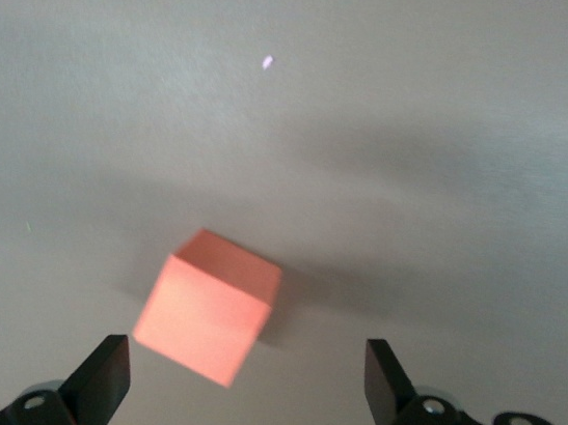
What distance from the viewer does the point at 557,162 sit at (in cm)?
24.9

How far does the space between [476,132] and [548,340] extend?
0.497 ft

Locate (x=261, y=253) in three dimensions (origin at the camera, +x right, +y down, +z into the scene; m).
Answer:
(-0.016, 0.028, 0.278)

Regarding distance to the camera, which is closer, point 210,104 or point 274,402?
point 210,104

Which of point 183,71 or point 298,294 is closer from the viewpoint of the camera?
point 183,71

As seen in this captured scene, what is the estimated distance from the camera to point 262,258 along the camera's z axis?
277 millimetres

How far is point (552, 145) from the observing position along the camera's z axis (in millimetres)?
247

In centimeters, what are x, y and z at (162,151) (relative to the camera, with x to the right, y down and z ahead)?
(-8.2, -4.1, 26.7)

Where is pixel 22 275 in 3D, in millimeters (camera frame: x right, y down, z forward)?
(-197, 47, 296)

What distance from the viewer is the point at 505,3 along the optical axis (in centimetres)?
23.1

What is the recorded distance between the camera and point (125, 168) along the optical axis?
0.890 feet

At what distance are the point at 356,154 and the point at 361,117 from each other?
23 millimetres

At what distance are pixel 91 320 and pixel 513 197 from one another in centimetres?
30.8

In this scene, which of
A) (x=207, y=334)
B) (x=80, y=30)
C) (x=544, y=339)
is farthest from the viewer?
(x=544, y=339)

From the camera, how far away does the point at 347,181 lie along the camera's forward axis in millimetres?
262

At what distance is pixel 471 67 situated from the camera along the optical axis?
241 millimetres

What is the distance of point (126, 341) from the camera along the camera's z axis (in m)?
0.147

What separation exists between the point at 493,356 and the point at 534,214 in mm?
102

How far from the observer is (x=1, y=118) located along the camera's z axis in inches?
10.62

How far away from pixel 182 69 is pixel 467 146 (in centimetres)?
18.6

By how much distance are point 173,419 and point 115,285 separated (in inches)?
4.64

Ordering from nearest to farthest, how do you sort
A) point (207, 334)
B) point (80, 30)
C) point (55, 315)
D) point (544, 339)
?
point (207, 334) < point (80, 30) < point (544, 339) < point (55, 315)

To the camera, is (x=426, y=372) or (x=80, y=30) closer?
(x=80, y=30)
